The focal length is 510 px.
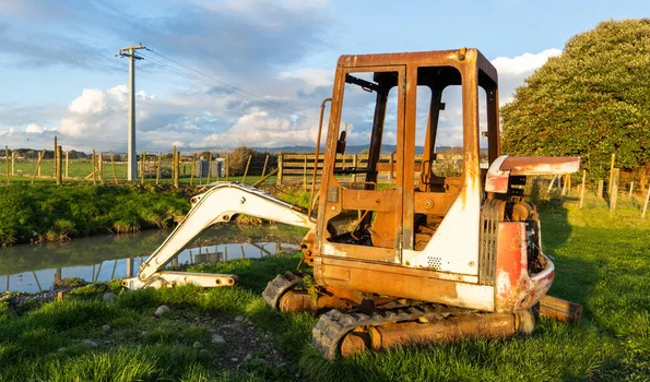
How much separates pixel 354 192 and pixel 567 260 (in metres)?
8.19

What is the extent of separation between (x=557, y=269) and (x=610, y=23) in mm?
20211

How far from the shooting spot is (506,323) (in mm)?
4894

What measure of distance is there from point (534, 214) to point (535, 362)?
4.55ft

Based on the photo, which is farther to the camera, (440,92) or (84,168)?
(84,168)

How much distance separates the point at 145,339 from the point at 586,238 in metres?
13.4

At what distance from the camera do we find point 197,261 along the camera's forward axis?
12.4 m

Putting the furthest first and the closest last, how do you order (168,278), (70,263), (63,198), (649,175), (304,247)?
(649,175) > (63,198) > (70,263) > (168,278) > (304,247)

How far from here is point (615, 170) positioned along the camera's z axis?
732 inches

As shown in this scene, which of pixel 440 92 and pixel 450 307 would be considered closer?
pixel 450 307

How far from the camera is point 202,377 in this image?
3778 millimetres

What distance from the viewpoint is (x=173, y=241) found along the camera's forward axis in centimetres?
668

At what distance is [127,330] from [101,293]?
101 inches

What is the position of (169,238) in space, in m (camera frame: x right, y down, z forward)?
(-2.04, 0.63, 6.68)

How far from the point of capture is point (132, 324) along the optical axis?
5949 millimetres

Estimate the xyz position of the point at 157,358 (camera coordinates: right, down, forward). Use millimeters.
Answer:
(-1383, 1387, 4198)

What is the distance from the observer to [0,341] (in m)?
4.86

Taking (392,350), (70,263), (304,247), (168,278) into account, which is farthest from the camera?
(70,263)

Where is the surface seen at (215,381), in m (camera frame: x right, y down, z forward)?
(-0.81, 1.42, 3.78)

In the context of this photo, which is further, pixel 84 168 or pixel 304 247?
pixel 84 168

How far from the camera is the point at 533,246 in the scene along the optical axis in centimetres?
507

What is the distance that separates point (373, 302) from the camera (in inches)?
209

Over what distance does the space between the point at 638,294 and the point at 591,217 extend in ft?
39.2
